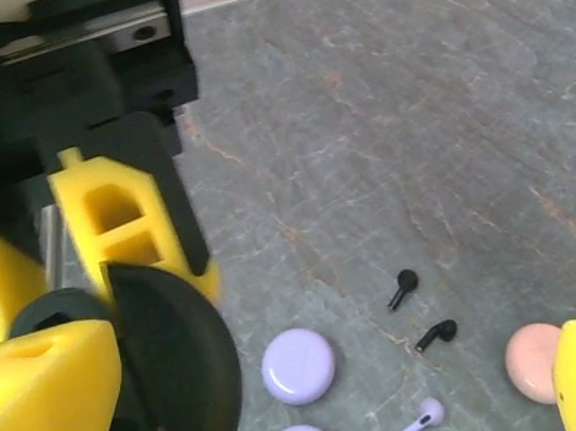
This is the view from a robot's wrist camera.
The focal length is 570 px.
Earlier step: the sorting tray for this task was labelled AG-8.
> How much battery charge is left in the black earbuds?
I can't tell their charge level from a photo.
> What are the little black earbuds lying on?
A grey marble-patterned surface
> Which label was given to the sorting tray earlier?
The sorting tray was labelled AG-8.
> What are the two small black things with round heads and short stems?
They look like a pair of wireless earbuds.
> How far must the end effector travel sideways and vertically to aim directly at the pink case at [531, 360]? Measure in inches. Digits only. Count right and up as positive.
(+5.0, -8.5)
